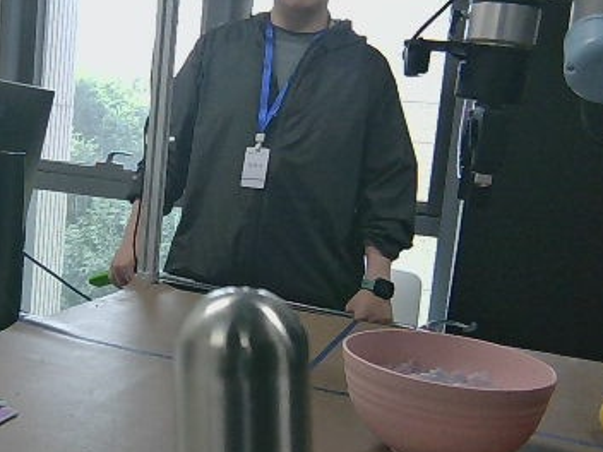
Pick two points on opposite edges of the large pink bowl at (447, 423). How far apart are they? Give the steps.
Actual span ~ 16.8 cm
Opposite edges: (349, 388), (542, 416)
Span in the image = sqrt((542 - 349)**2 + (416 - 388)**2) = 195 px
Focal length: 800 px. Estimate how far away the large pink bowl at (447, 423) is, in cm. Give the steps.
Depth = focal length * actual span / span in the image = 800 * 16.8 / 195 = 68.9 cm
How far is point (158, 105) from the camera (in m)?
1.456
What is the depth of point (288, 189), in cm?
164.7
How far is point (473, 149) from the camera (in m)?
0.834
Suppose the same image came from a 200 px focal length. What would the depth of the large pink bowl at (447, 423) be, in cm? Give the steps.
Depth = focal length * actual span / span in the image = 200 * 16.8 / 195 = 17.2 cm
